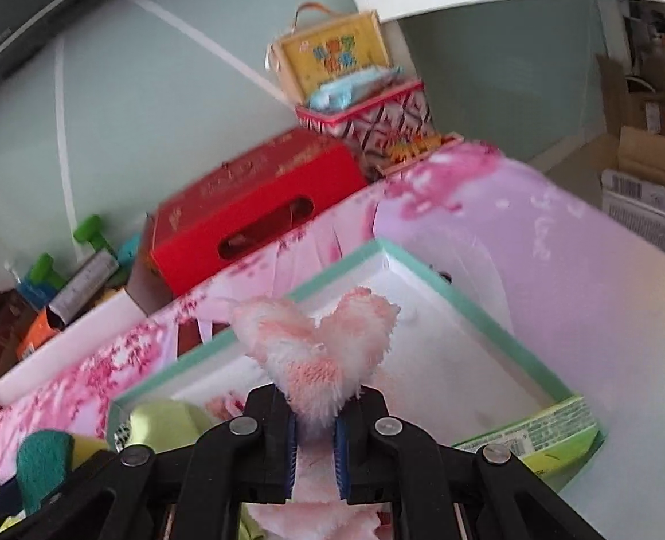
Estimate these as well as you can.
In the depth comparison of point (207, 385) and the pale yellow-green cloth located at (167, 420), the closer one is the pale yellow-green cloth located at (167, 420).
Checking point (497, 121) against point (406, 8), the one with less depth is point (406, 8).
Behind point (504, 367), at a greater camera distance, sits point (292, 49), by 13.6 in.
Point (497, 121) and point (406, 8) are 22.2 in apart.
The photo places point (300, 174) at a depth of 19.6 in.
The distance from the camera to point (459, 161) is 15.4 in.
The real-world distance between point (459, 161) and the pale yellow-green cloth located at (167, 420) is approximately 15.7 in.
